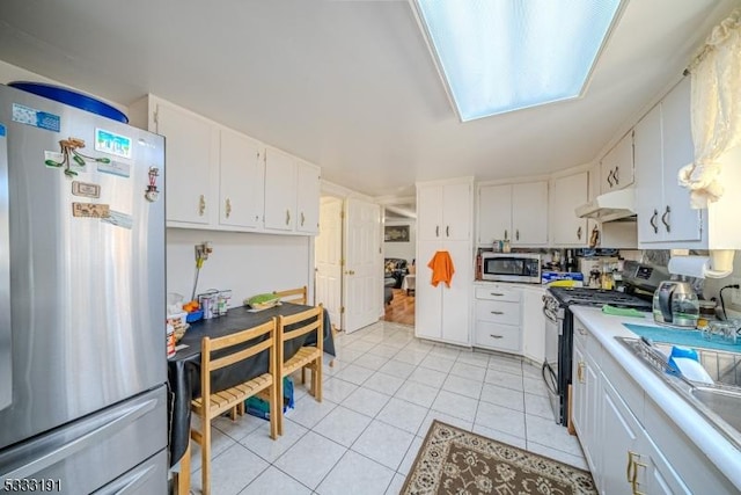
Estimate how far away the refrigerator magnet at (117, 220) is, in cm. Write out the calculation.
Edges: (103, 218), (132, 227)
True span ≈ 11.7 cm
Apparent span = √((132 − 103)² + (227 − 218)²) = 30 px
Focal length ≈ 260 px
Depth = focal length × true span / apparent span = 260 × 11.7 / 30 = 101.4 cm
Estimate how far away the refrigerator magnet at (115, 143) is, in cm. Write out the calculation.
Edges: (94, 138), (131, 148)
True span ≈ 14.5 cm
Apparent span = √((131 − 94)² + (148 − 138)²) = 38 px
Depth = focal length × true span / apparent span = 260 × 14.5 / 38 = 99.2 cm
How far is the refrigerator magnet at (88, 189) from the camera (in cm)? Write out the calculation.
Edges: (71, 187), (100, 192)
True span ≈ 10.4 cm
Apparent span = √((100 − 71)² + (192 − 187)²) = 29 px
Depth = focal length × true span / apparent span = 260 × 10.4 / 29 = 93.2 cm
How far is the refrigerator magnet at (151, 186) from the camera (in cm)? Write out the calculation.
Edges: (155, 167), (150, 202)
True span ≈ 15.0 cm
Apparent span = √((155 − 150)² + (202 − 167)²) = 35 px
Depth = focal length × true span / apparent span = 260 × 15.0 / 35 = 111.4 cm
